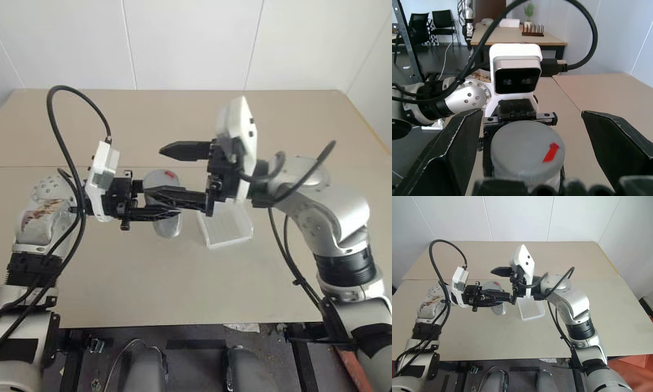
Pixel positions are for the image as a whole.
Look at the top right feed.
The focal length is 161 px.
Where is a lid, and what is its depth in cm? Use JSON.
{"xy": [527, 148], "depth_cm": 8.9}
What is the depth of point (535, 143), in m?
0.091
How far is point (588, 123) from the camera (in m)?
0.098
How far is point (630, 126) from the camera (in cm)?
7.0
